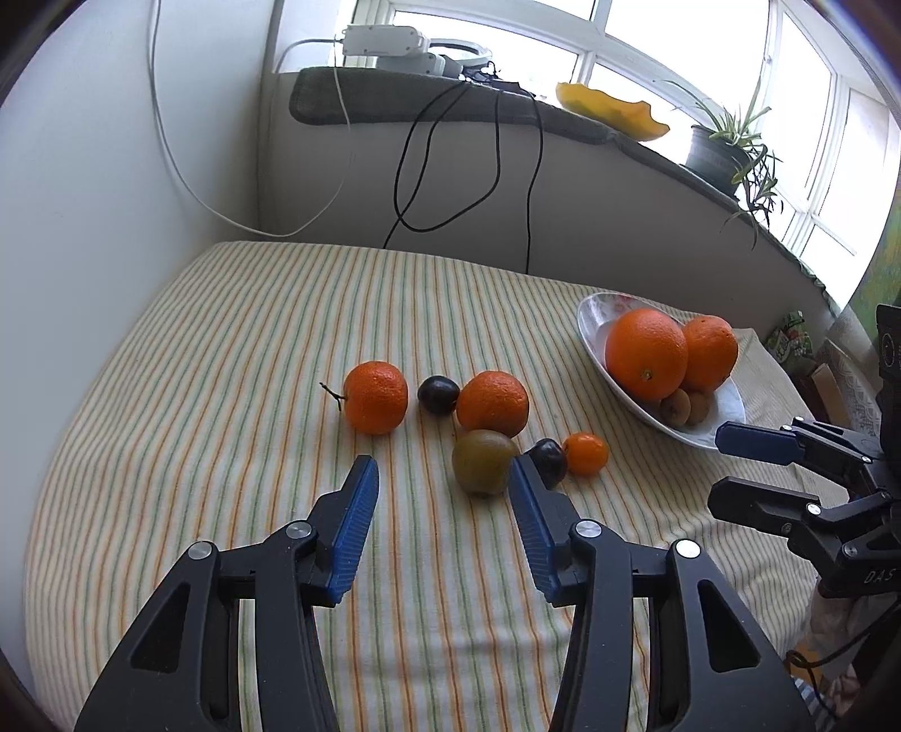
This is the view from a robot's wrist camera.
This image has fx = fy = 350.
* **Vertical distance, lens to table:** 15.0 centimetres
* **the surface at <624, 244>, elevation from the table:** 2.6 centimetres
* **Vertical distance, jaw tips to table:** 3.6 centimetres
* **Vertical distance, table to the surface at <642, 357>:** 4.8 centimetres
